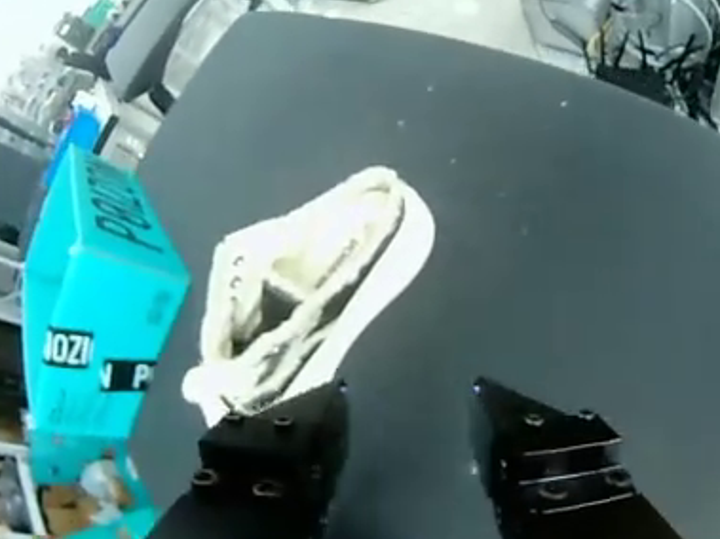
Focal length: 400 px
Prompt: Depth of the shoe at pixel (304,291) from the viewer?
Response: ~0.253 m

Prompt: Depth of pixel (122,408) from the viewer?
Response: ~0.465 m

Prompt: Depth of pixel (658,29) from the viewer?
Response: ~0.697 m

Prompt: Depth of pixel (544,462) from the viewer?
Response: ~0.071 m

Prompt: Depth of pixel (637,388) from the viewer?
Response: ~0.193 m

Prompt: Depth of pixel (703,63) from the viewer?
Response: ~0.617 m

